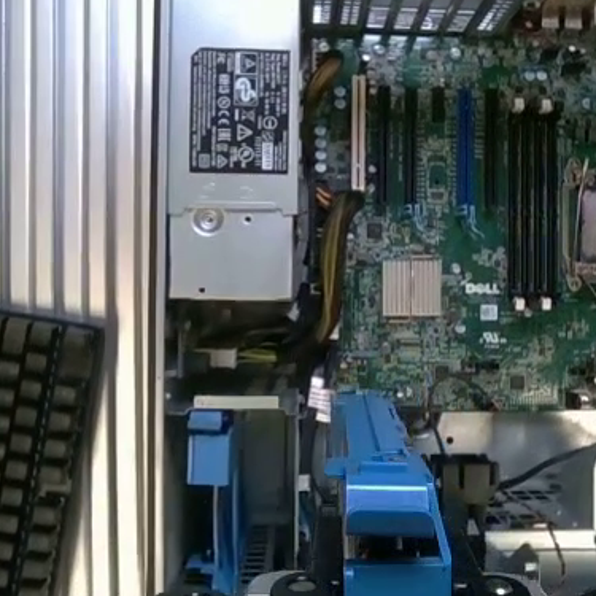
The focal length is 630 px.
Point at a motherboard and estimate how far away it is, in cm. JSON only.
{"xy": [536, 255], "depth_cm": 47.9}
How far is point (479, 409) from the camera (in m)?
0.478
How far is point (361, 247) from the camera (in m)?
0.472
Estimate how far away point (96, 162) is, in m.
0.478
